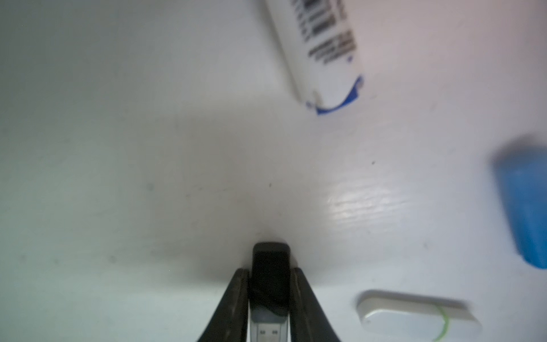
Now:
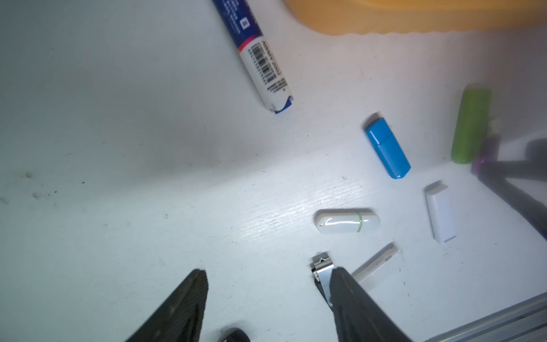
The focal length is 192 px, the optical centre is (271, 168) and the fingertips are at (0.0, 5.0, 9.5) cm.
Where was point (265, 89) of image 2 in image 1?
[303, 56]
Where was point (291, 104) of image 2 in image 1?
[356, 97]
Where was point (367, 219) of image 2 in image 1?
[458, 323]
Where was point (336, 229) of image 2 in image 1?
[395, 328]
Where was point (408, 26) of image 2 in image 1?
out of view
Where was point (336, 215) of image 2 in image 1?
[400, 309]
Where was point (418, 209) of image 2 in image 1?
out of view
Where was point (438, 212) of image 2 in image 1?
out of view
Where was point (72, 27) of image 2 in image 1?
out of view
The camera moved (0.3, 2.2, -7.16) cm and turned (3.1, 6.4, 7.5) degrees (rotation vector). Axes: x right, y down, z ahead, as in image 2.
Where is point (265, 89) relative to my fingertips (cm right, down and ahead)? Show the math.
Match in image 1: (303, 56)
Lens distortion: small, but non-square pixels can throw off triangulation
Depth by eye ≈ 12.7 cm
Right of the camera ≈ -0.4 cm
Down from the camera ≈ -4.9 cm
From the fingertips = (right, down, depth) − fingertips = (-0.4, -4.9, 12.7) − (0.0, 5.0, 9.5) = (-0.4, -9.9, 3.2) cm
Between the fingers? no
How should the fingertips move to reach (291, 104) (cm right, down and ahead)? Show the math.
Match in image 1: (356, 97)
Lens distortion: small
Without the rotation = (356, 97) rotated by (-3.1, -6.4, -7.5) degrees = (322, 103)
Shift in x = 322 − 291 = 31 px
Pixels from centre = 322 − 271 = 51 px
Depth = (focal length × move right − pixels from centre × move ahead) ÷ shift = (192 × 0.3 − 51 × (-7.16)) ÷ 31 = (57.6 − (-365.16)) ÷ 31 = 422.76 ÷ 31 = 13.6 cm
Right of the camera ≈ 1.4 cm
Down from the camera ≈ -4.3 cm
From the fingertips = (right, down, depth) − fingertips = (1.4, -4.3, 13.6) − (0.0, 5.0, 9.5) = (1.4, -9.3, 4.1) cm
Between the fingers? no
